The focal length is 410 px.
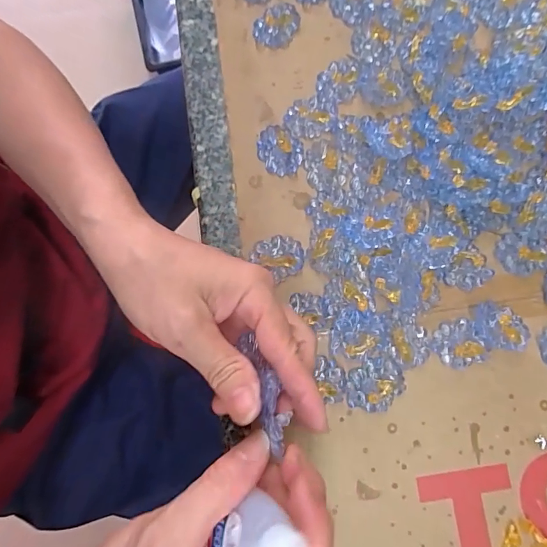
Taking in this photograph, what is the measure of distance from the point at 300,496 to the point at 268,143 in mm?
222

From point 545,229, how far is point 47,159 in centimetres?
31.3

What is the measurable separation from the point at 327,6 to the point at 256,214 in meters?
0.18

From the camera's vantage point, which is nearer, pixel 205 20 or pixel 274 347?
pixel 274 347

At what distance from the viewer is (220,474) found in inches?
7.21

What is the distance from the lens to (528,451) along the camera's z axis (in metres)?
0.25

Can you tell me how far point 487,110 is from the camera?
0.880ft

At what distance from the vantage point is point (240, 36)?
31.1 centimetres

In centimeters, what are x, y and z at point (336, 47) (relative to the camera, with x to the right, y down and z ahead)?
(4.9, -17.4, 30.3)

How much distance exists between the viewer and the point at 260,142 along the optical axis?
11.55 inches

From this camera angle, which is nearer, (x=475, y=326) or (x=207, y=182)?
(x=475, y=326)

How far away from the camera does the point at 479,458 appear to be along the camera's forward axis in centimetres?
25.0

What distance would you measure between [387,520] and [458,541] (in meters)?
0.04

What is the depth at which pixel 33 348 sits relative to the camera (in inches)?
13.35

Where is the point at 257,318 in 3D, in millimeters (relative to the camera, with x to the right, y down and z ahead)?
(-7, 22, 200)

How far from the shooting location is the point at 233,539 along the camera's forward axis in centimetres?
17.3

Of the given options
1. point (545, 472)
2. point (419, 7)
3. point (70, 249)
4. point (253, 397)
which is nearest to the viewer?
point (253, 397)

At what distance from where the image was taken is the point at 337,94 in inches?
11.59

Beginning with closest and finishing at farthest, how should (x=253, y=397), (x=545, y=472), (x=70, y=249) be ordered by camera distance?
(x=253, y=397), (x=545, y=472), (x=70, y=249)

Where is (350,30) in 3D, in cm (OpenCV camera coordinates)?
(6.0, -18.7, 30.2)

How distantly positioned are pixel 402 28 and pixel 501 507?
0.34 m

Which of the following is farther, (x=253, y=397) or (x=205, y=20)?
(x=205, y=20)

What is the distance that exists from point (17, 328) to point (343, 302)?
24.1cm
